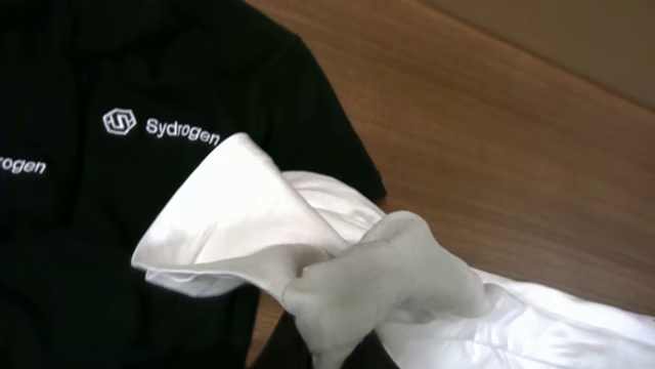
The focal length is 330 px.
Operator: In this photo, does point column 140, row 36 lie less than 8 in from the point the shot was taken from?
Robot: No
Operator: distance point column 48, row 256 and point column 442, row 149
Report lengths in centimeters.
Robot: About 34.2 cm
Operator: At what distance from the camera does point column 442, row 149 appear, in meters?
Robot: About 0.342 m
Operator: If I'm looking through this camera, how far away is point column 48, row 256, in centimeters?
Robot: About 22.6 cm
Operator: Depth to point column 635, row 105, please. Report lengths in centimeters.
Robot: About 44.6 cm
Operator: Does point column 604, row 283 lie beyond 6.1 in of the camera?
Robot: Yes
